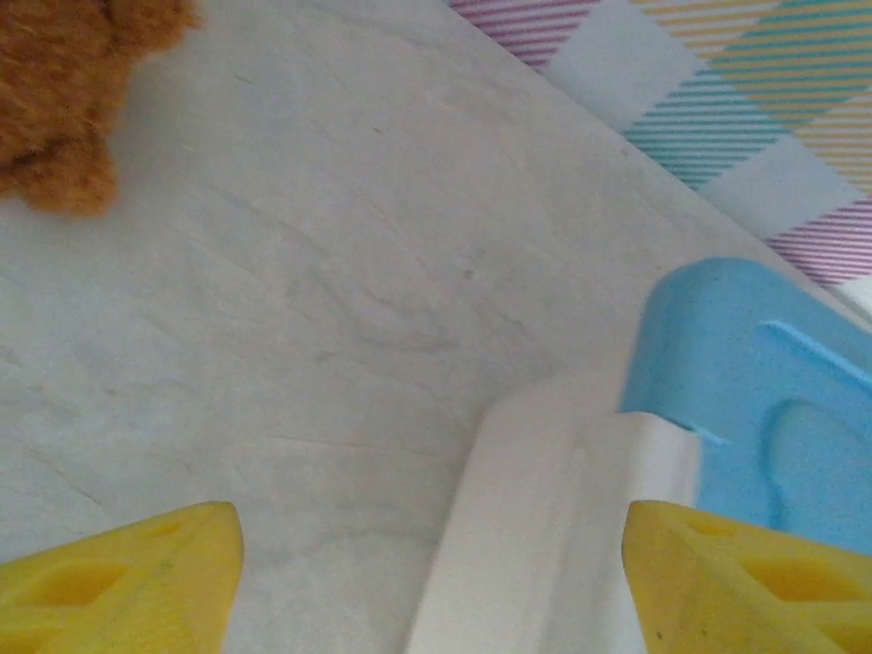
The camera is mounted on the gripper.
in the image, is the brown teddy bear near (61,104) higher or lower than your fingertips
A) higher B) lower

A)

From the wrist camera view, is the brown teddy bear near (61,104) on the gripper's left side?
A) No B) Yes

B)

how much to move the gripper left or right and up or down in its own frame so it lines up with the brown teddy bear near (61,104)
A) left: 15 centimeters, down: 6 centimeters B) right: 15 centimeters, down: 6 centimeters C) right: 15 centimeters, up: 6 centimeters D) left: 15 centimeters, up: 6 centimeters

D)

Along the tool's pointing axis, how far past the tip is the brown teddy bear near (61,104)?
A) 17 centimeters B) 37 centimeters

A)

